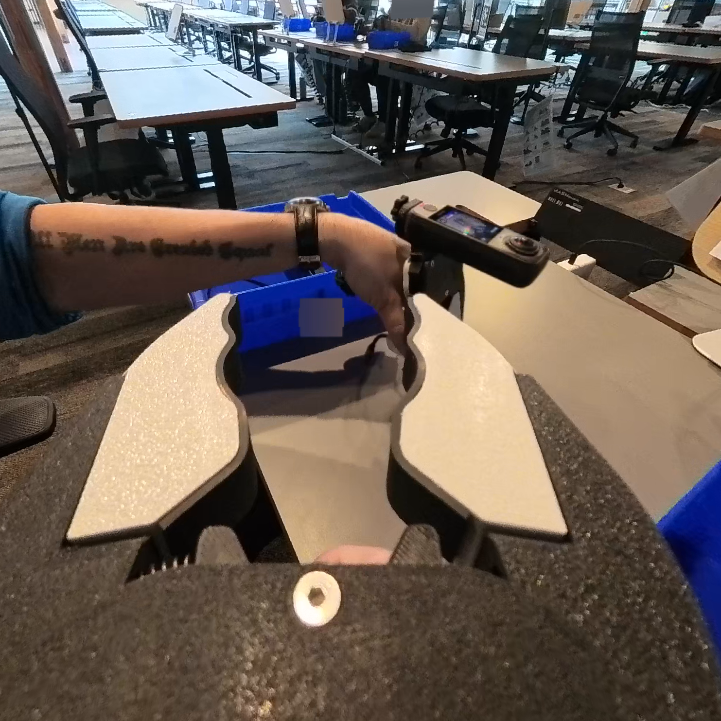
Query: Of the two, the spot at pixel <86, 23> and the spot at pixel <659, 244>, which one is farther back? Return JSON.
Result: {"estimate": "spot at pixel <86, 23>"}
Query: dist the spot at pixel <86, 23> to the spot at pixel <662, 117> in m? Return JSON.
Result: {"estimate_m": 6.88}
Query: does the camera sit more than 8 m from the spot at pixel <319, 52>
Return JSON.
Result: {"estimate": false}
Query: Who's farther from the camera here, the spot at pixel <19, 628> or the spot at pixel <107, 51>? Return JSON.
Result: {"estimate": "spot at pixel <107, 51>"}
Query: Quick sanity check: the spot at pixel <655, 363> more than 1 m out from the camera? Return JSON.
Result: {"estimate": false}
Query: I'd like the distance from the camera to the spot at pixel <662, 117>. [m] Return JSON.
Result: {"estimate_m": 4.39}
